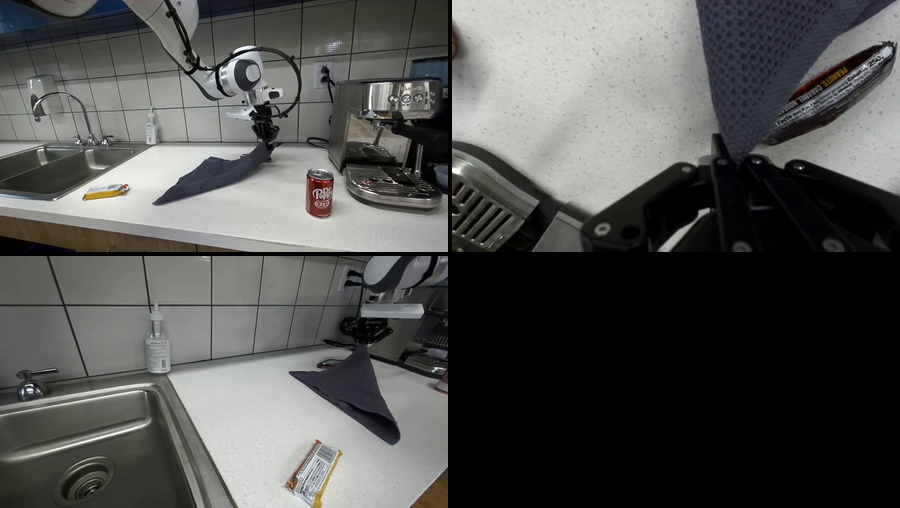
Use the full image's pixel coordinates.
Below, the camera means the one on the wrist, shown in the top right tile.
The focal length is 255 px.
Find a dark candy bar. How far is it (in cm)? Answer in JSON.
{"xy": [834, 94], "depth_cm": 20.0}
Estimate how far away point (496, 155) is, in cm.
29.0
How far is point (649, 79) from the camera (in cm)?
23.0
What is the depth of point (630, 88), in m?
0.235
